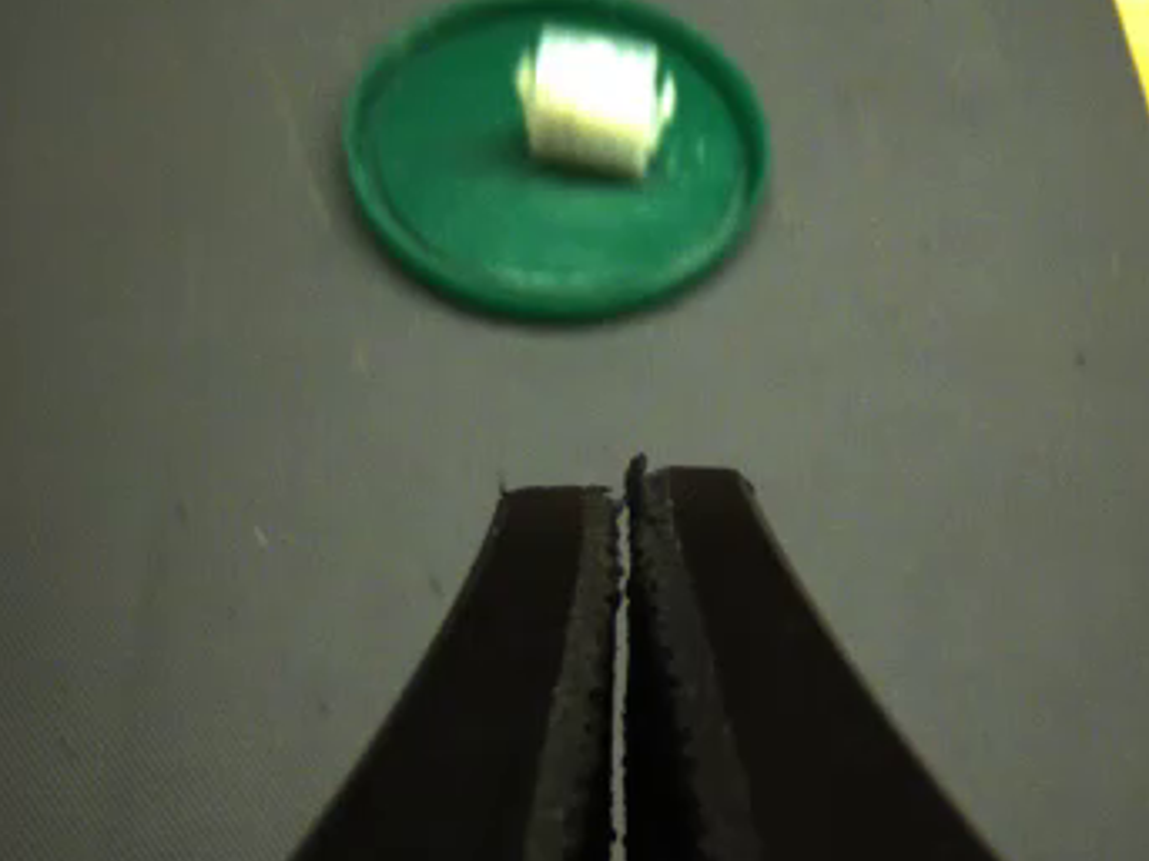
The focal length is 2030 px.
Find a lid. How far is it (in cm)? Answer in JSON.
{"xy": [500, 222], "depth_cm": 40.0}
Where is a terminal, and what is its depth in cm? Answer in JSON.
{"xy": [587, 98], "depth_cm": 39.8}
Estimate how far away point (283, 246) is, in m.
0.40
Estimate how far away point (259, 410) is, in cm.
37.2
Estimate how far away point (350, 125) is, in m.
0.40
